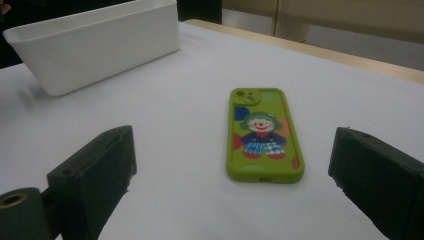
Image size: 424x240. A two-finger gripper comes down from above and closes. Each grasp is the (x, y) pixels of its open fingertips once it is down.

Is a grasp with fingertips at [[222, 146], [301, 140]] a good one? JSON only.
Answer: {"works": true}

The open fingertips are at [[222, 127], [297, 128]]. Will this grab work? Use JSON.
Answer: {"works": true}

